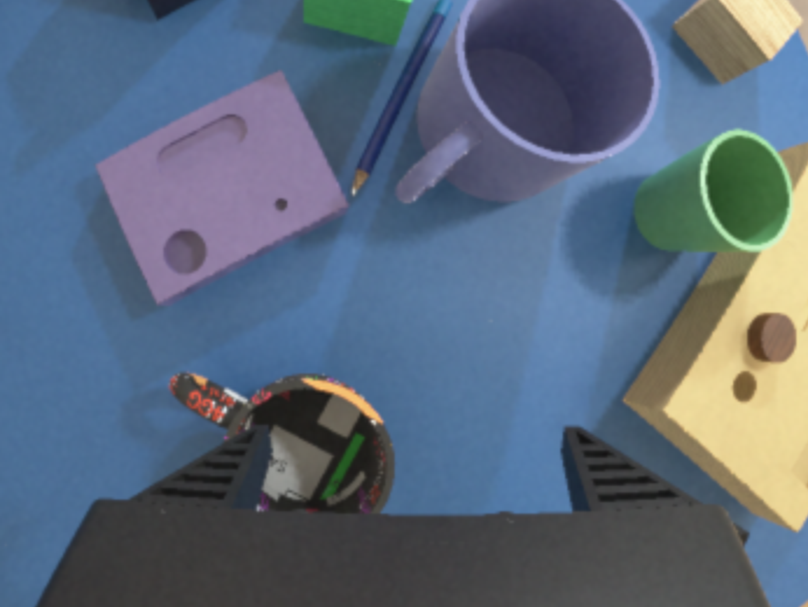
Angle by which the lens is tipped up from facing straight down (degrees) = 8
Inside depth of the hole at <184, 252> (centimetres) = 1
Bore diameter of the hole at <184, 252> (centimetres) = 2
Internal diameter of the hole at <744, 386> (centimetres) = 2
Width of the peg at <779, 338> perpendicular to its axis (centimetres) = 3
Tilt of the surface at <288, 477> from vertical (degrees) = 90
